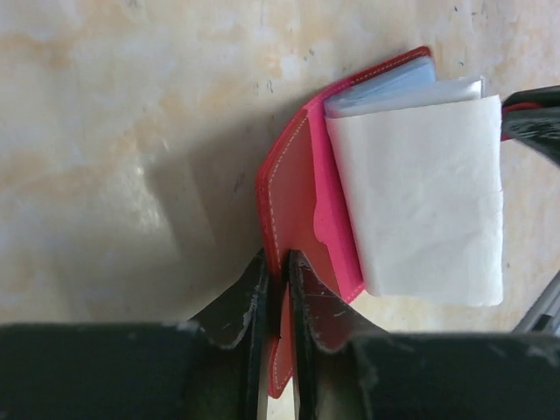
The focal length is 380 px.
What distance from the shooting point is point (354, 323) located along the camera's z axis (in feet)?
0.265

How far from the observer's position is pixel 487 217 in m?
0.155

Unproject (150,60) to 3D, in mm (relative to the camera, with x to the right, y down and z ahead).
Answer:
(-40, -46, 116)

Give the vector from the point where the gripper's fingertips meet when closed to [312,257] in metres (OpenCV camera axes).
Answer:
(0.014, 0.001, 0.011)

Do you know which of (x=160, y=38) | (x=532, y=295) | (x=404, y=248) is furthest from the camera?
(x=532, y=295)

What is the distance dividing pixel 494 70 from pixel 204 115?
10.48 inches

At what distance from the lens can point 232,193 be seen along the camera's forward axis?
0.465 feet

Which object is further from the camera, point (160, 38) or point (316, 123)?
point (316, 123)

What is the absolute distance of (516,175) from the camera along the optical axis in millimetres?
357

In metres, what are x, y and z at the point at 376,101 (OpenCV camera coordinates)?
(0.039, -0.043, 0.151)

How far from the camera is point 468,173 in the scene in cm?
14.9

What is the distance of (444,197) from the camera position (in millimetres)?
157

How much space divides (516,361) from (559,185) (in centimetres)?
54.9

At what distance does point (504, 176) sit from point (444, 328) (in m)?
0.151

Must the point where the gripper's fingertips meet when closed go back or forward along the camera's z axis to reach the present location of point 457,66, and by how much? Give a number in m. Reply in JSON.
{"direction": "forward", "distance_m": 0.102}

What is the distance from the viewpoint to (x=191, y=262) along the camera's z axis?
13.4 centimetres

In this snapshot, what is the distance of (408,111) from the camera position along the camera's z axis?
146 millimetres

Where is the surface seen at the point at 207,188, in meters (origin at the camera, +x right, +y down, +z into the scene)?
(-0.026, -0.008, 0.135)

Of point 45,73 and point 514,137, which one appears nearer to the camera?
point 45,73

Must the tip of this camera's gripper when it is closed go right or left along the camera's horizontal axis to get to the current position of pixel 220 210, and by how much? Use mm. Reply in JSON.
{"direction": "left", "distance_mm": 22}

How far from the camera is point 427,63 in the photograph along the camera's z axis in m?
0.194

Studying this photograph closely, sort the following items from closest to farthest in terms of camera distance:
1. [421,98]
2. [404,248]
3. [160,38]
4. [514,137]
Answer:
[160,38], [421,98], [404,248], [514,137]

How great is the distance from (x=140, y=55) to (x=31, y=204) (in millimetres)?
53

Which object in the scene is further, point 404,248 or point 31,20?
point 404,248

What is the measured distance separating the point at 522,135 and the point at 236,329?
18.1 cm

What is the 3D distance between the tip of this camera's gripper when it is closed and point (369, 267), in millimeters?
56

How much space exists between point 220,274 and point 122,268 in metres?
0.037
